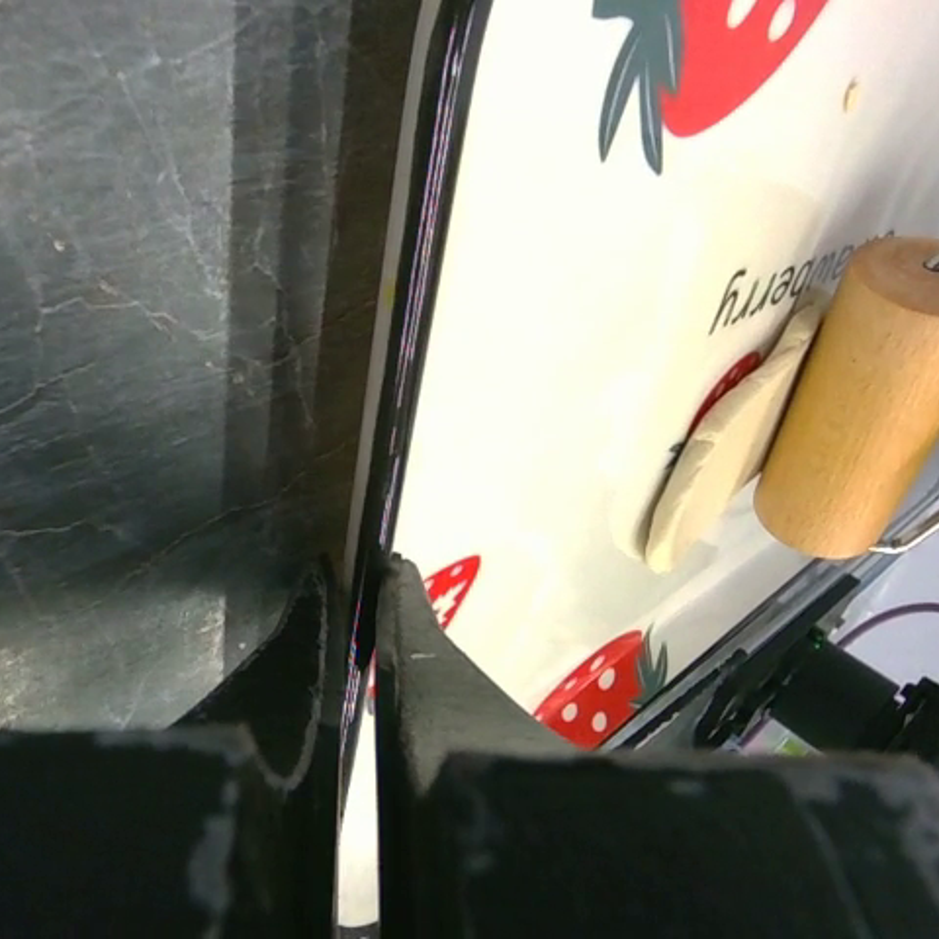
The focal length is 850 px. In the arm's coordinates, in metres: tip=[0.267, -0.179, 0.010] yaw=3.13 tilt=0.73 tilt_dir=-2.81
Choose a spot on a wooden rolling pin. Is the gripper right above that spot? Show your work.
Wooden rolling pin: at (916, 321)
Where the gripper would land: (342, 561)
Offset right in the image: about 0.163 m
Offset up in the image: about 0.006 m
Image right, in the arm's axes = (cos(yaw), sin(yaw)) = (cos(3.13), sin(3.13)) = (-1.000, 0.012)
Image up, in the arm's axes = (-sin(yaw), cos(yaw)) = (-0.012, -1.000)
Move = offset right * image right + offset up * image up = 0.163 * (-1.000, 0.012) + 0.006 * (-0.012, -1.000) = (-0.163, -0.004) m
Goal = tip + move = (0.267, -0.179) + (-0.163, -0.004) = (0.104, -0.183) m
Distance to move = sqrt((-0.163)^2 + (-0.004)^2) = 0.163 m
Lined up (within 0.02 m)? 0.163 >= 0.02, so no
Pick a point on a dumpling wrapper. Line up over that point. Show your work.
Dumpling wrapper: at (724, 450)
Where the gripper would land: (342, 561)
Offset right in the image: about 0.129 m
Offset up in the image: about -0.033 m, ignoring height (the point only appears above the landing spot because of the viewpoint)
Image right, in the arm's axes = (cos(yaw), sin(yaw)) = (cos(3.13), sin(3.13)) = (-1.000, 0.012)
Image up, in the arm's axes = (-sin(yaw), cos(yaw)) = (-0.012, -1.000)
Move = offset right * image right + offset up * image up = 0.129 * (-1.000, 0.012) + (-0.033) * (-0.012, -1.000) = (-0.129, 0.035) m
Goal = tip + move = (0.267, -0.179) + (-0.129, 0.035) = (0.138, -0.144) m
Distance to move = sqrt((-0.129)^2 + 0.035^2) = 0.134 m
Already lined up (within 0.02 m)? 0.134 >= 0.02, so no
